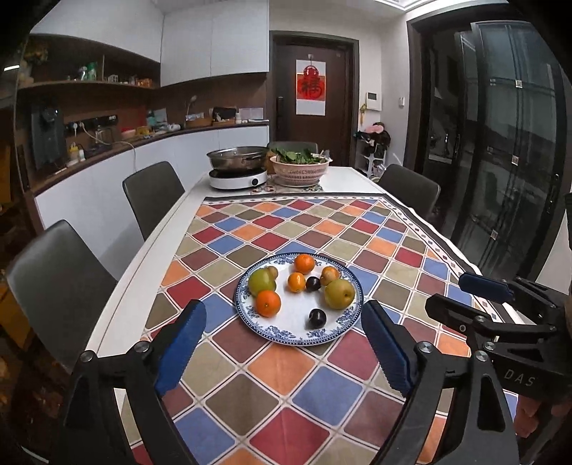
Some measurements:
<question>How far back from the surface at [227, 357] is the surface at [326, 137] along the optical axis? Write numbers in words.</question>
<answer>two hundred centimetres</answer>
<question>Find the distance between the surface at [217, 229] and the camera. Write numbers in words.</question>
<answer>fifty-eight centimetres</answer>
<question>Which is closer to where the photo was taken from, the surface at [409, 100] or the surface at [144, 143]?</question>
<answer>the surface at [144, 143]</answer>
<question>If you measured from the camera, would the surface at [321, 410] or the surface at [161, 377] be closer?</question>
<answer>the surface at [161, 377]</answer>
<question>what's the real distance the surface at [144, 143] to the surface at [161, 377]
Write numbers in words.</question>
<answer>one hundred sixty-two centimetres</answer>
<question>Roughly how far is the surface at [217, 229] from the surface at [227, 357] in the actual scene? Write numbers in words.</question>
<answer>thirty-eight centimetres</answer>
